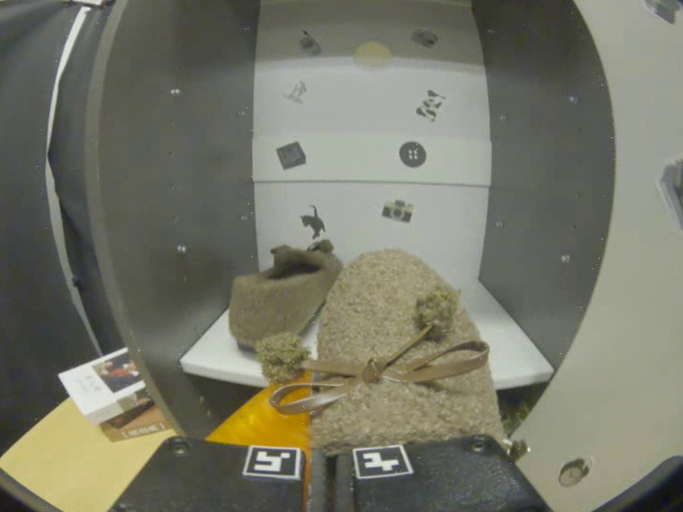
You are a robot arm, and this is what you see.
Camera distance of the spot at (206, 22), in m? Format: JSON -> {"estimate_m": 0.232}
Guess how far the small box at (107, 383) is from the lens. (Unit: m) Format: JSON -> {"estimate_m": 0.414}
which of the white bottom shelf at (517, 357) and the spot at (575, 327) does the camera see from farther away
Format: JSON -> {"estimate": "white bottom shelf at (517, 357)"}
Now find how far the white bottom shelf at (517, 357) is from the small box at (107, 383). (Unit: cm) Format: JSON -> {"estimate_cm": 63.3}
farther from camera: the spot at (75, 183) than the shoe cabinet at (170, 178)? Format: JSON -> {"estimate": true}
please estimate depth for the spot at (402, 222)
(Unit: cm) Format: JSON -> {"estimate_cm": 44.5}
